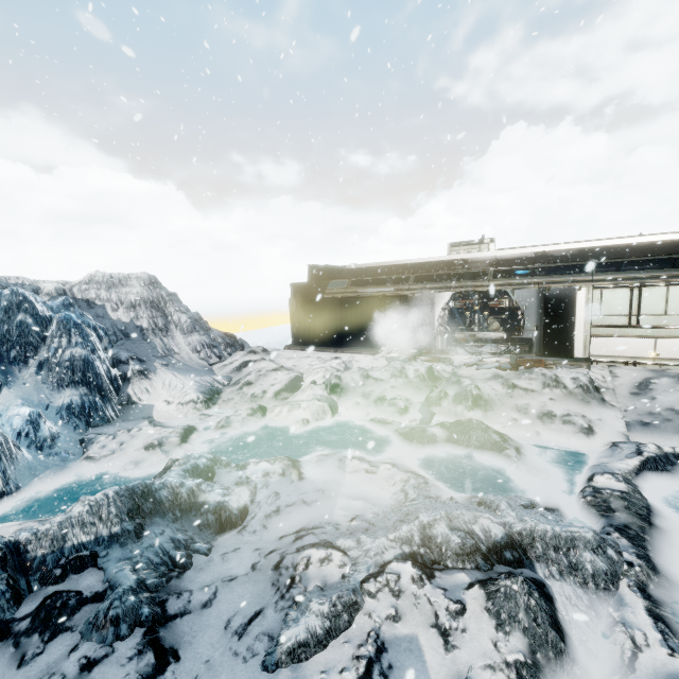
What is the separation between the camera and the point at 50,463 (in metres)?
8.85

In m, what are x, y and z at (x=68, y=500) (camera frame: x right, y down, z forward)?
(-6.37, 3.78, 7.98)

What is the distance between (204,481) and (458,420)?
21.9ft

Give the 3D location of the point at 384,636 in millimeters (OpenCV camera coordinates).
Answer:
(530, 3489, 3994)

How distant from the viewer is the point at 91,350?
43.8 feet

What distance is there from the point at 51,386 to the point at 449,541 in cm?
1341

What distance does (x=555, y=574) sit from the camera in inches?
190

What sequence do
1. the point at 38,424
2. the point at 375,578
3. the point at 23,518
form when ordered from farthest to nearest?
the point at 38,424 > the point at 23,518 > the point at 375,578

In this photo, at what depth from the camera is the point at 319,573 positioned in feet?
16.0

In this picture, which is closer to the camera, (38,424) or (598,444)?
(598,444)

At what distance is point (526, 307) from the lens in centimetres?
1320

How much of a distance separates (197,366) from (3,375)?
6.76 metres

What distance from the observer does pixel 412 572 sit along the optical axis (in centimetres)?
464

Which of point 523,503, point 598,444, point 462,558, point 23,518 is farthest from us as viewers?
point 598,444

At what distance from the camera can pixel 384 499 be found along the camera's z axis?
273 inches

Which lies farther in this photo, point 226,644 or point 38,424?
point 38,424

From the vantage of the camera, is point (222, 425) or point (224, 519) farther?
point (222, 425)

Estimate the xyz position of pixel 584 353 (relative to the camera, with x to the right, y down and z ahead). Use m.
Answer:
(9.31, 0.55, 12.92)

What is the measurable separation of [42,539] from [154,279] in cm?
1611

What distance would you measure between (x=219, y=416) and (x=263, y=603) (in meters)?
8.27

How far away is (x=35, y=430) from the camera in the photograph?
9.61 metres

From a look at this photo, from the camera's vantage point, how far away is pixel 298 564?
4.98m

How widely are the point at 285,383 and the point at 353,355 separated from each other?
476 cm
